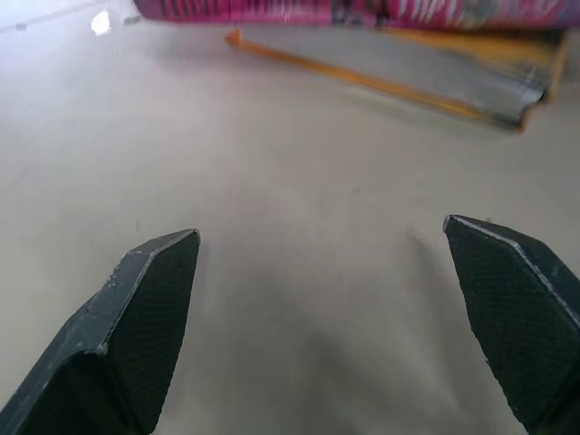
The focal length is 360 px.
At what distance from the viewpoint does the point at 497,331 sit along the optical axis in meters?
0.08

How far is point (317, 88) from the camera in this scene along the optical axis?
168 mm

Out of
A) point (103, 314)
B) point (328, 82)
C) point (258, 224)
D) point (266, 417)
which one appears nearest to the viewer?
point (103, 314)

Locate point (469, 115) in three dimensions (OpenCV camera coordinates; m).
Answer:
(0.079, -0.045, 0.155)

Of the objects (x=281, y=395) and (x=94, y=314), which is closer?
(x=94, y=314)

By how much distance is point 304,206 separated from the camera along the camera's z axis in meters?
0.13

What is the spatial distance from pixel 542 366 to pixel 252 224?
8.7cm

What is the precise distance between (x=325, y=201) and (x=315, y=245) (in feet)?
0.06

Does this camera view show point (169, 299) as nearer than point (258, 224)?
Yes

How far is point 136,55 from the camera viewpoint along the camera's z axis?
189 millimetres

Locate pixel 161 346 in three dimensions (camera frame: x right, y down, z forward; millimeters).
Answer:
(-26, 26, 73)

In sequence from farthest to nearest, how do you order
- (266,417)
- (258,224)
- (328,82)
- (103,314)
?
(328,82) → (258,224) → (266,417) → (103,314)

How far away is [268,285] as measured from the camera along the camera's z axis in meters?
0.11

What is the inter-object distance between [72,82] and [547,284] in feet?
0.69

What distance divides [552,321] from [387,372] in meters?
0.05

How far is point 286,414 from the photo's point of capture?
88 mm

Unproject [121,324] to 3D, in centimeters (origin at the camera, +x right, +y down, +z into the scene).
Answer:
(-2.8, 1.8, 6.0)

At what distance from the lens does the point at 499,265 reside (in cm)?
7.5

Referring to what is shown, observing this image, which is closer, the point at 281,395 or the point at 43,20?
the point at 281,395

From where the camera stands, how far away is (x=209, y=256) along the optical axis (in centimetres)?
11.5

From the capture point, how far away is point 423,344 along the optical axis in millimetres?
98
